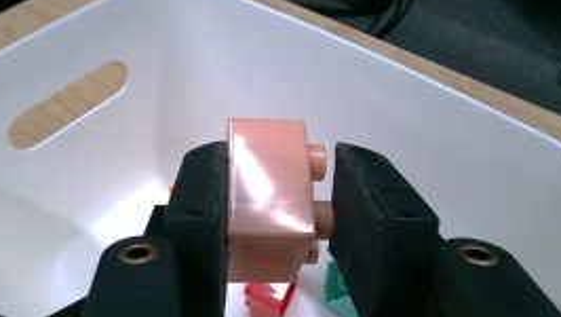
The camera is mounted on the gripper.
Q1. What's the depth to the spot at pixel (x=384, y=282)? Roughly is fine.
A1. 8 cm or so.

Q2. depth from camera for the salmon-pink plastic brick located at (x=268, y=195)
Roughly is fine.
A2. 10 cm from the camera.

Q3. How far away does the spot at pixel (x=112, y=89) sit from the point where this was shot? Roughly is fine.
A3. It's 43 cm away.

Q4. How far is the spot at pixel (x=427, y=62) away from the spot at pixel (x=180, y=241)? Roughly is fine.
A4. About 43 cm apart.

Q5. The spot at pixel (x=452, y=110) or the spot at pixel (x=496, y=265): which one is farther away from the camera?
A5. The spot at pixel (x=452, y=110) is farther.

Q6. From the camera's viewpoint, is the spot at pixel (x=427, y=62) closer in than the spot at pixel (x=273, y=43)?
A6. No

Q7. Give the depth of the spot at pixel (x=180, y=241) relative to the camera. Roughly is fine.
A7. Around 7 cm.

